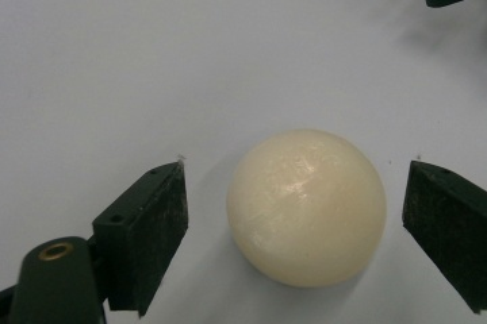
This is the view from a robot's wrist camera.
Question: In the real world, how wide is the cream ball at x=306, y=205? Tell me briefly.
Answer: The real-world width of the cream ball at x=306, y=205 is close to 6.5 cm.

